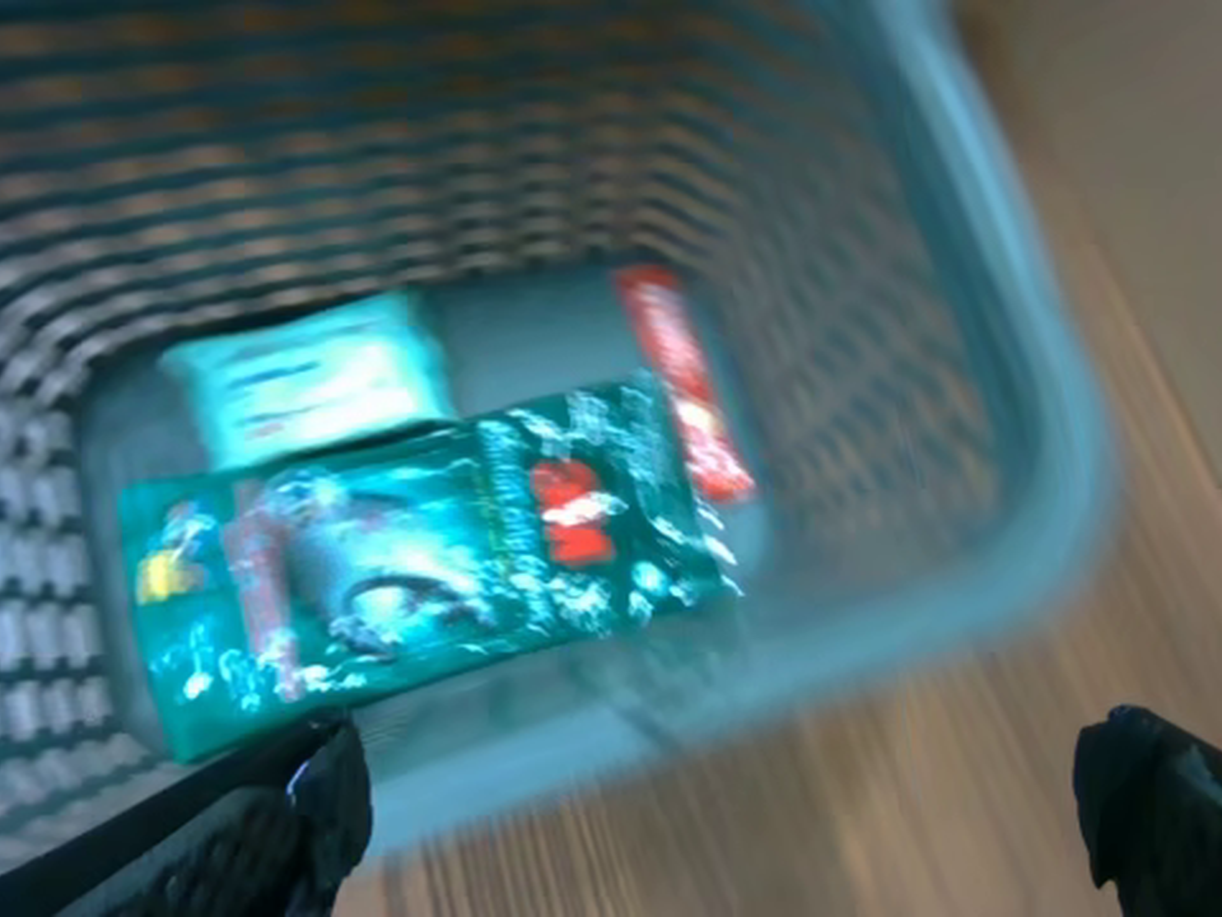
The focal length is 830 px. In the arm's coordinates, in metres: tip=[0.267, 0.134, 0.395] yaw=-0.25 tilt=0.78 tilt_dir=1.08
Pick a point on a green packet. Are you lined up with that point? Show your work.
Green packet: at (362, 571)
Going straight down, the gripper lands at: (612, 726)
Error right in the picture ≈ -0.113 m
Error up in the picture ≈ 0.071 m
Picture right, in the arm's axes = (cos(yaw), sin(yaw)) = (cos(-0.25), sin(-0.25)) = (0.969, -0.247)
Picture up, in the arm's axes = (-sin(yaw), cos(yaw)) = (0.247, 0.969)
Move = error right · picture right + error up · picture up = -0.113 · (0.969, -0.247) + 0.071 · (0.247, 0.969) = (-0.092, 0.097) m
New position = tip + move = (0.267, 0.134) + (-0.092, 0.097) = (0.175, 0.231) m
Distance to move = √((-0.092)² + 0.097²) = 0.134 m
Lined up (within 0.02 m)? 0.134 ≥ 0.02, so no
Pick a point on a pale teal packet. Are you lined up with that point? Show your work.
Pale teal packet: at (322, 380)
Going straight down, the gripper lands at: (612, 726)
Error right in the picture ≈ -0.146 m
Error up in the picture ≈ 0.171 m
Picture right, in the arm's axes = (cos(yaw), sin(yaw)) = (cos(-0.25), sin(-0.25)) = (0.969, -0.247)
Picture up, in the arm's axes = (-sin(yaw), cos(yaw)) = (0.247, 0.969)
Move = error right · picture right + error up · picture up = -0.146 · (0.969, -0.247) + 0.171 · (0.247, 0.969) = (-0.099, 0.202) m
New position = tip + move = (0.267, 0.134) + (-0.099, 0.202) = (0.168, 0.336) m
Distance to move = √((-0.099)² + 0.202²) = 0.225 m
Lined up (within 0.02 m)? 0.225 ≥ 0.02, so no
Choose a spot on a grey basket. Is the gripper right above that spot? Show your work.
Grey basket: at (210, 164)
Going straight down, the gripper lands at: (612, 726)
Error right in the picture ≈ -0.172 m
Error up in the picture ≈ 0.221 m
Picture right, in the arm's axes = (cos(yaw), sin(yaw)) = (cos(-0.25), sin(-0.25)) = (0.969, -0.247)
Picture up, in the arm's axes = (-sin(yaw), cos(yaw)) = (0.247, 0.969)
Move = error right · picture right + error up · picture up = -0.172 · (0.969, -0.247) + 0.221 · (0.247, 0.969) = (-0.112, 0.257) m
New position = tip + move = (0.267, 0.134) + (-0.112, 0.257) = (0.155, 0.391) m
Distance to move = √((-0.112)² + 0.257²) = 0.280 m
Lined up (within 0.02 m)? 0.280 ≥ 0.02, so no
